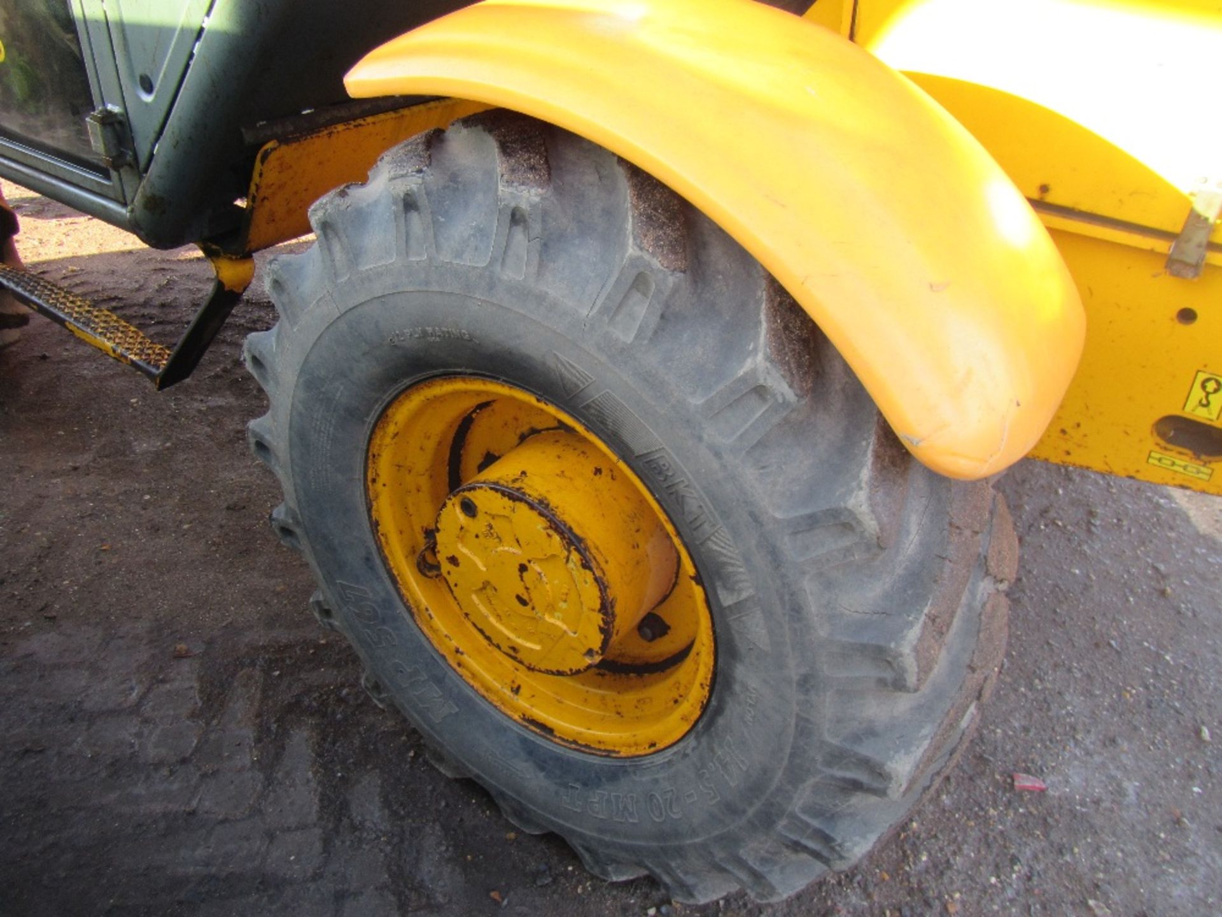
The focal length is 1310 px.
### Distance, the large tractor tire seen at (620, 516) to the metal bracket seen at (208, 316)?
0.95 m.

### How far off is the large tractor tire seen at (620, 516) from whoever took this picture?
1.57 m.

### I'm curious how long the large tractor tire seen at (620, 516) is.
0.96 m.

